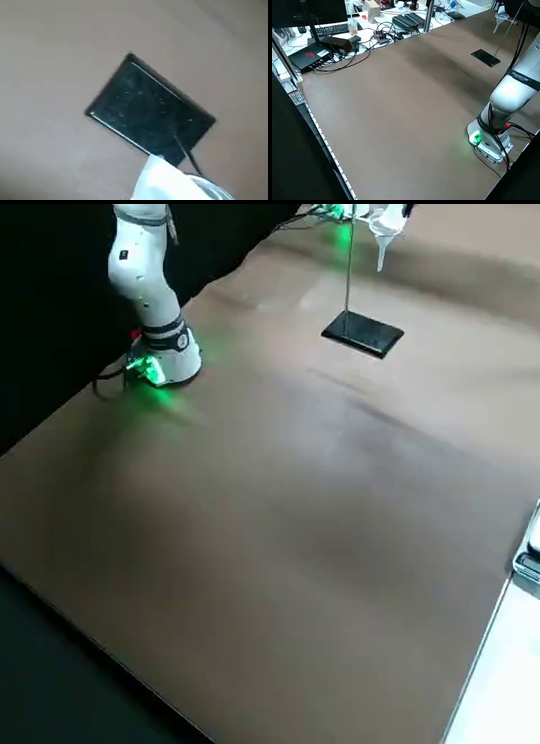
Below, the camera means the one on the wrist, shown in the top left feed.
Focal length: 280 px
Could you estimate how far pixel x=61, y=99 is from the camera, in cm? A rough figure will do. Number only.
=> 49
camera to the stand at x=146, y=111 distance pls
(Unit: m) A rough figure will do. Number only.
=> 0.50
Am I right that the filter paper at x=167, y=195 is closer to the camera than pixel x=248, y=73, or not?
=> Yes.
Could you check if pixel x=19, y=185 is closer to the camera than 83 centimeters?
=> Yes.
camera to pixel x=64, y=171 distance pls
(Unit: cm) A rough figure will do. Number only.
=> 53
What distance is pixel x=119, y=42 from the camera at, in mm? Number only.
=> 481
